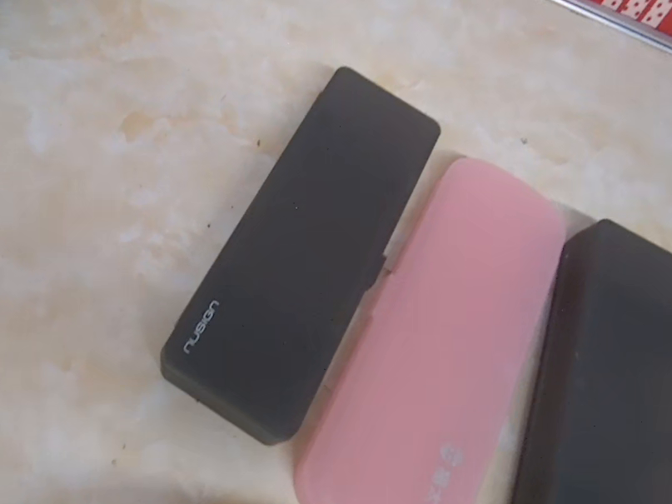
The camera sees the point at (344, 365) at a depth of 28.5 cm.
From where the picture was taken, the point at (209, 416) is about 24.7 cm away.
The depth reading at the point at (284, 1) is 37.9 cm.
